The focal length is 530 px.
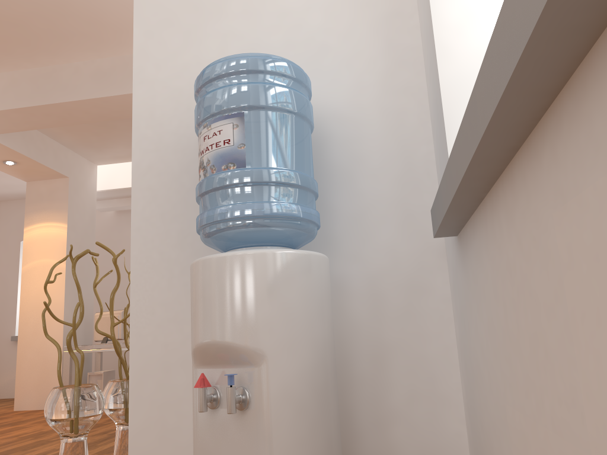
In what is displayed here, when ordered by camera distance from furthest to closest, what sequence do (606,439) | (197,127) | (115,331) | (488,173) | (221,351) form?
(115,331) → (197,127) → (221,351) → (488,173) → (606,439)

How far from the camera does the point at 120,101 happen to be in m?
5.03

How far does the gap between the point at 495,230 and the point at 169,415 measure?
1302 millimetres

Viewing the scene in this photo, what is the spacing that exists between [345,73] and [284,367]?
1.13 meters

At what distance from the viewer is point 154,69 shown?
207 cm

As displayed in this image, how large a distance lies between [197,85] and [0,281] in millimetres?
9063

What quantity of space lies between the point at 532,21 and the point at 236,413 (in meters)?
1.17

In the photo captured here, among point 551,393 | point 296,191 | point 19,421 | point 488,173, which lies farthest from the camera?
point 19,421

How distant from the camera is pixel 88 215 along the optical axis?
24.6 feet

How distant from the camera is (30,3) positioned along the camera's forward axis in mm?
4169

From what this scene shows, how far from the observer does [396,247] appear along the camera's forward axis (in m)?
1.78

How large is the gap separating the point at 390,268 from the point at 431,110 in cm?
56

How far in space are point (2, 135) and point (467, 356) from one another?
6.02 metres

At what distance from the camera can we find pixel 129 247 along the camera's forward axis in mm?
8850

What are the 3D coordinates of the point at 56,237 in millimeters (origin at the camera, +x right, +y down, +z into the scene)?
(-3271, 130, 6964)

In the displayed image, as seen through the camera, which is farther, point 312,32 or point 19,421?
point 19,421

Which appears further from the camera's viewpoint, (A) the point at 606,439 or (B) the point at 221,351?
(B) the point at 221,351

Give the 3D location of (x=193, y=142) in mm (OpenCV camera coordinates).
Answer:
(-414, -320, 1979)

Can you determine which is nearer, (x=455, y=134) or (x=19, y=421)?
(x=455, y=134)

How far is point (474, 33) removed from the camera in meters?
1.57

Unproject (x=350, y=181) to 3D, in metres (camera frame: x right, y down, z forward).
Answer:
(0.16, -0.16, 1.85)

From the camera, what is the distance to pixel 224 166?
58.3 inches

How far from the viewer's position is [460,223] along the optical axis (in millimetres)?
1298
